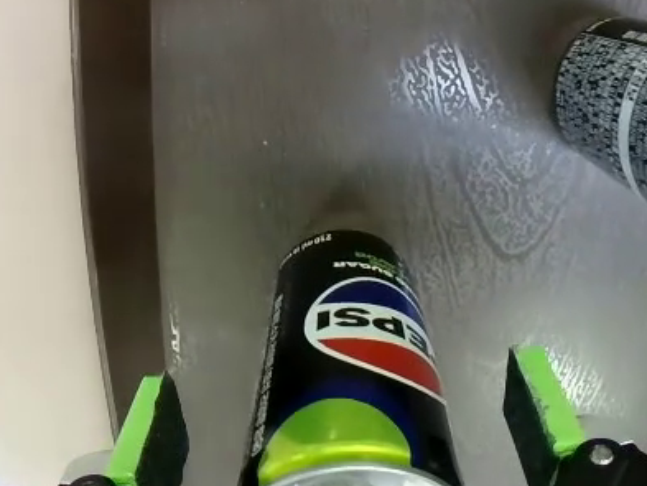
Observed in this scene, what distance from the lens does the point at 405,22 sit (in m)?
0.183

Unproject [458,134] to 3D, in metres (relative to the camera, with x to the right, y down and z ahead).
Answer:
(0.047, -0.037, 0.200)

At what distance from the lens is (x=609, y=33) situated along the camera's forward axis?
161 mm

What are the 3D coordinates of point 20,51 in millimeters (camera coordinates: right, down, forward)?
(-109, -68, 186)

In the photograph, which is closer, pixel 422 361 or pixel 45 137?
pixel 422 361

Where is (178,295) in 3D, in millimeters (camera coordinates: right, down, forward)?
(-57, 21, 227)

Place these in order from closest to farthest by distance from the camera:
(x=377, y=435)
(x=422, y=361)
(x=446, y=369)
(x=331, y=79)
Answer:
(x=377, y=435) < (x=422, y=361) < (x=331, y=79) < (x=446, y=369)

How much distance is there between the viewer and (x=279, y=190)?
0.208 m

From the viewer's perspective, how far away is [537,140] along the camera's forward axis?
0.201 metres

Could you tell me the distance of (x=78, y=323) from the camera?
0.236m

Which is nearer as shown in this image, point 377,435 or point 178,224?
point 377,435

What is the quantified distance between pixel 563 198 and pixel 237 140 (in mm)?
122

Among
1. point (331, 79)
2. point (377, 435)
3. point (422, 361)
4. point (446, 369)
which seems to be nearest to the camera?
point (377, 435)

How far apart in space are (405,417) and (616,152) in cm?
8.8

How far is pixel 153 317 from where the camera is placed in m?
0.228

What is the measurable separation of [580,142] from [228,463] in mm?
209

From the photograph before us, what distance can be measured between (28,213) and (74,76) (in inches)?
2.90

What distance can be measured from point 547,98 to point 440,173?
0.154ft

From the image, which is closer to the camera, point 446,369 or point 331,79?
point 331,79

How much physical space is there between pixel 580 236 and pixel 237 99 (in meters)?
0.139

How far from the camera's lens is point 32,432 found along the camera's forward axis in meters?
0.266

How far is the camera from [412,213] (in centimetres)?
21.2

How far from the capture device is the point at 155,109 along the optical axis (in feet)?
0.640
